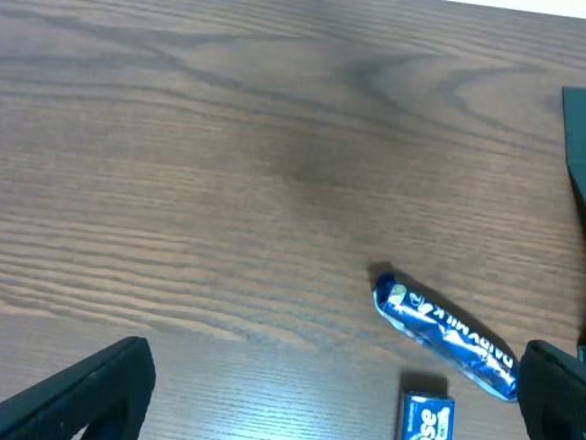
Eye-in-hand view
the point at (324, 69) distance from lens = 38.1 cm
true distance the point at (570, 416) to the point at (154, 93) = 39.8 cm
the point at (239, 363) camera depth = 33.0 cm
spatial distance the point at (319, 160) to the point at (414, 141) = 9.1 cm
